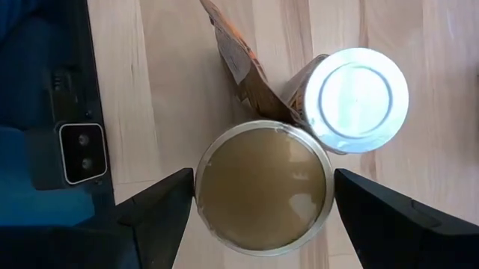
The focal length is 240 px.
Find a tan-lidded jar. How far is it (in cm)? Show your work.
Pixel: (265, 183)
Opposite edges: (195, 188), (333, 188)
Apparent size = 333 - 195 = 138 px
Real size ≈ 5.7 cm
Depth = focal length * real size / apparent size = 240 * 5.7 / 138 = 9.9 cm
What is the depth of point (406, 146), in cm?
20.9
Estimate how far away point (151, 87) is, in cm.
20.7
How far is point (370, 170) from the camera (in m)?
0.211
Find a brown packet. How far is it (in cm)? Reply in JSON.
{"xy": [273, 112], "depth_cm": 11.4}
